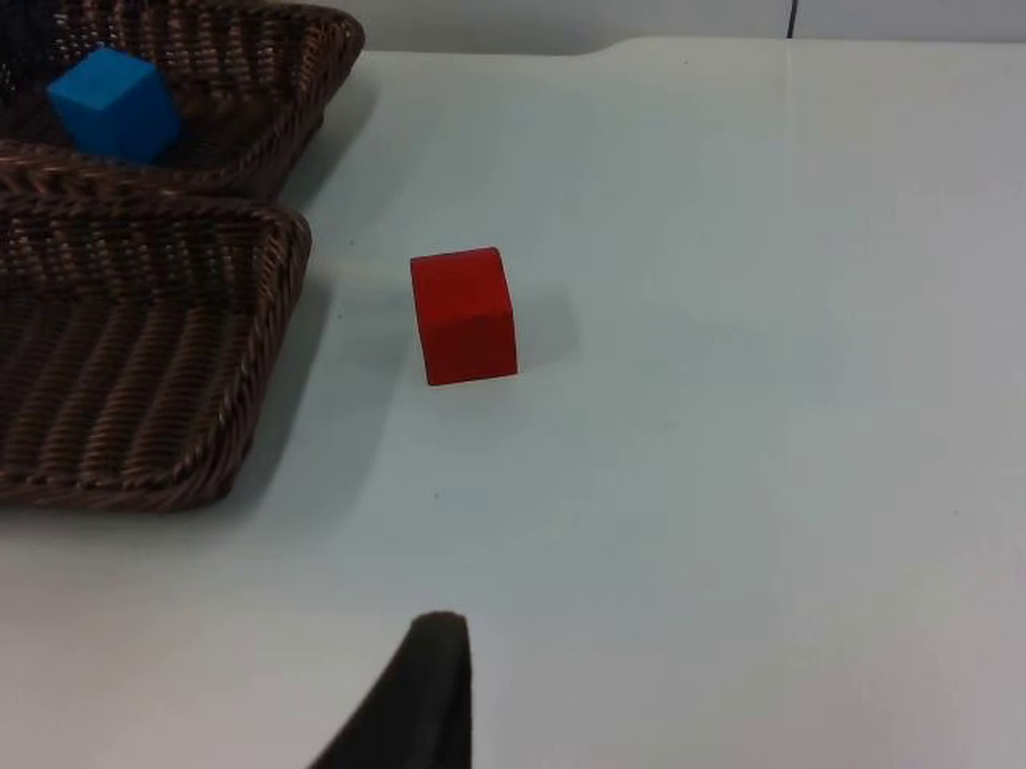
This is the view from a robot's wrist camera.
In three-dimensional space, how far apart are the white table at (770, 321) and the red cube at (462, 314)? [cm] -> approx 17.4 cm
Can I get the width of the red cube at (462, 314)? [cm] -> Something like 4.6 cm.
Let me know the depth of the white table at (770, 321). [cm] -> 53.3 cm, roughly.
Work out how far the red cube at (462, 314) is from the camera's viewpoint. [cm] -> The camera is 47.8 cm from the red cube at (462, 314).
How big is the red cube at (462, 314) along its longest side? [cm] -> I'd say 6.7 cm.
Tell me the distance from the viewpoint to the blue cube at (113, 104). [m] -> It's about 0.591 m away.
